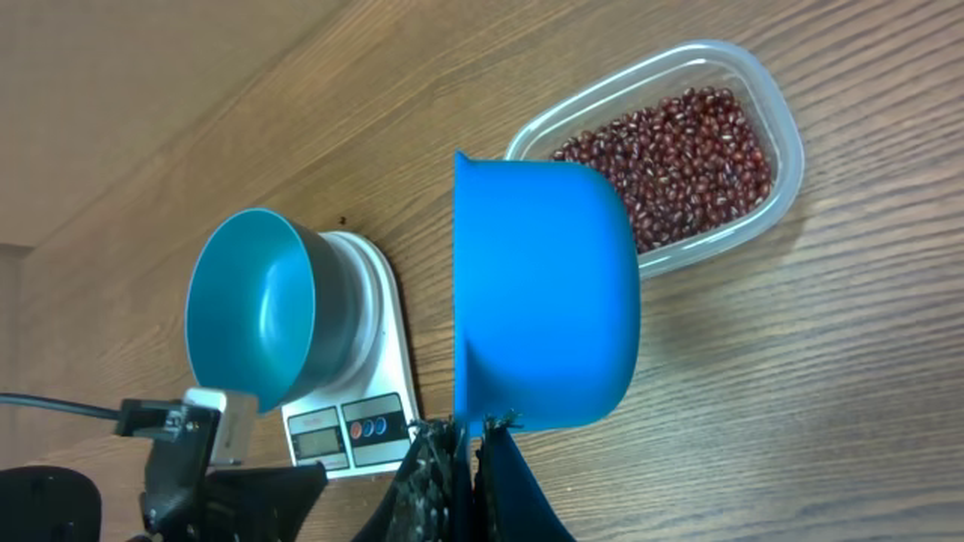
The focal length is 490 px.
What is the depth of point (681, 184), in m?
0.284
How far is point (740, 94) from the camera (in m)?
0.271
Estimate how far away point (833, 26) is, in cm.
29.5
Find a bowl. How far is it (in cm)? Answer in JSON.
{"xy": [708, 62], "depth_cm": 27.0}
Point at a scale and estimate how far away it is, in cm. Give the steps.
Location: (350, 420)
Opposite edges: (336, 478), (383, 258)
Span in pixels = √((383 − 336)² + (478 − 258)²) = 225 px
Physical span ≈ 20.0 cm
Depth = focal length × physical span ÷ span in pixels = 490 × 20.0 ÷ 225 = 43.6 cm
